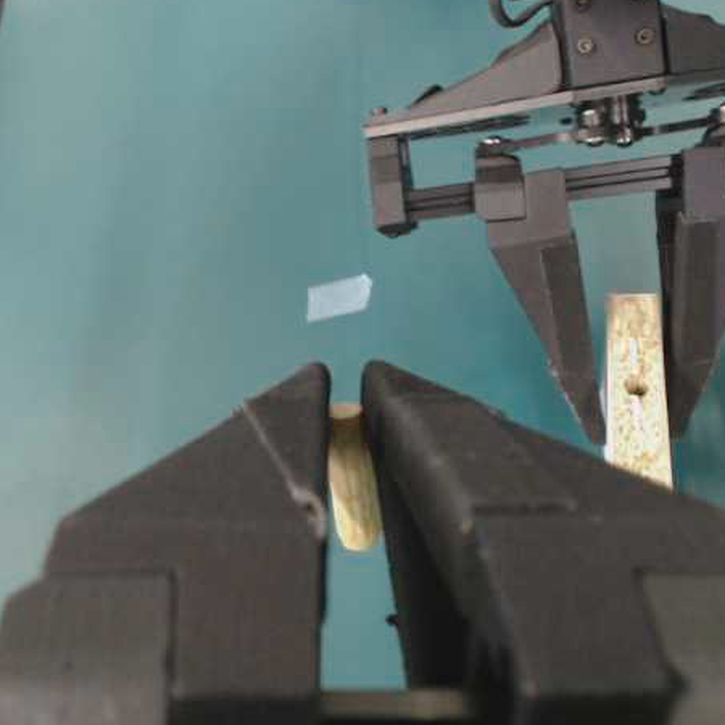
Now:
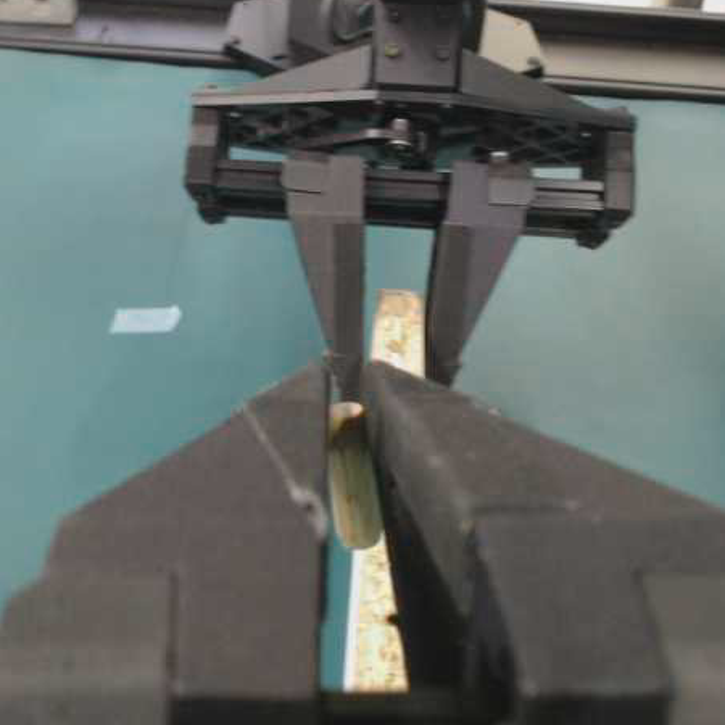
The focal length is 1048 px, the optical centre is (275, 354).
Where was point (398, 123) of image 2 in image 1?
[606, 123]
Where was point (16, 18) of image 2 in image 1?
out of view
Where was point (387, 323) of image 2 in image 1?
[622, 348]
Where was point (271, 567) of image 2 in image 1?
on the gripper
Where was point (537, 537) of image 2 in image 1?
on the gripper
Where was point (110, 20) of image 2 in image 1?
out of view
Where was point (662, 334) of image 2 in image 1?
out of view
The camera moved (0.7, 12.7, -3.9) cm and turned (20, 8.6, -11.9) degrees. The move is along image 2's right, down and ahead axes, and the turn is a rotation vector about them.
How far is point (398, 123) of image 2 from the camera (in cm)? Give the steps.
Same point in image 1: (606, 123)
Lens distortion: small
Without the rotation = (606, 123) rotated by (-20, -8.6, 11.9) degrees = (439, 547)
Disparity in y = 547 - 123 = 424 px
Pixels from centre = 547 - 354 = 193 px
Depth = (focal length * move down - pixels from centre * move ahead) / disparity = (1048 * 12.7 - 193 * (-3.9)) / 424 = (13309.6 - (-752.7)) / 424 = 14062.3 / 424 = 33.2 cm
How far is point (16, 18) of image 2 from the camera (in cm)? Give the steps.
Same point in image 1: out of view, so can't triangulate
Depth by eye: about 76.2 cm
